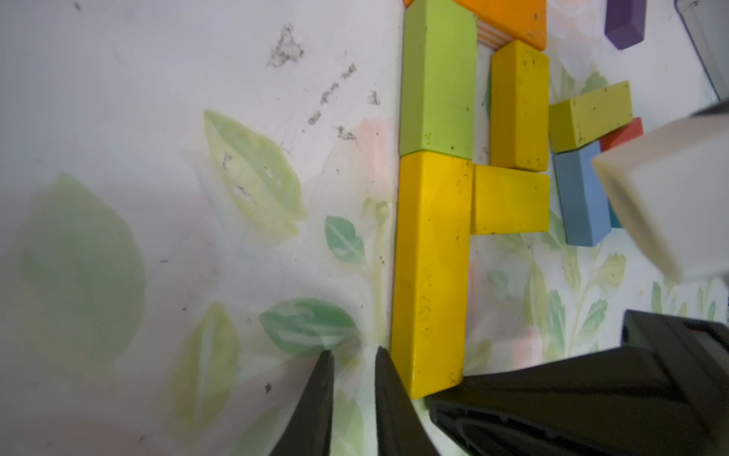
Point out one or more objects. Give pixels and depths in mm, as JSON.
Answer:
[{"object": "yellow stem block", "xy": [430, 272], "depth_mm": 101}]

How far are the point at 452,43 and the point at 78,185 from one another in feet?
0.43

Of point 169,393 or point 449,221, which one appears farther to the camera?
point 449,221

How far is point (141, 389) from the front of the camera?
71 millimetres

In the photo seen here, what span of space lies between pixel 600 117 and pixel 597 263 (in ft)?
0.34

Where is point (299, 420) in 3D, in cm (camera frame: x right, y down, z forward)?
(-1.4, 4.7, 6.4)

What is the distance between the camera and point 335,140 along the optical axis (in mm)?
98

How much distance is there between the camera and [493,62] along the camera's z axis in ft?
0.45

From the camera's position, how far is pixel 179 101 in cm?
7.5

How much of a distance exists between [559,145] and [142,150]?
213 millimetres

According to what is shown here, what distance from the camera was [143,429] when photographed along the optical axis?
0.07 m

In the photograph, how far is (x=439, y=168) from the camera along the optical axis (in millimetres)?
103

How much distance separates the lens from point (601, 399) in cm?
8.5

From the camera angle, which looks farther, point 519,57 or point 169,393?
point 519,57

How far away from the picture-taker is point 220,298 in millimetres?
80

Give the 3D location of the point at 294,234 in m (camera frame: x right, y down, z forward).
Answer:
(-0.022, 0.004, 0.091)

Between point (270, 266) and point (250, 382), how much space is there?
36 millimetres

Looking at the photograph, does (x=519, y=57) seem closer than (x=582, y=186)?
Yes
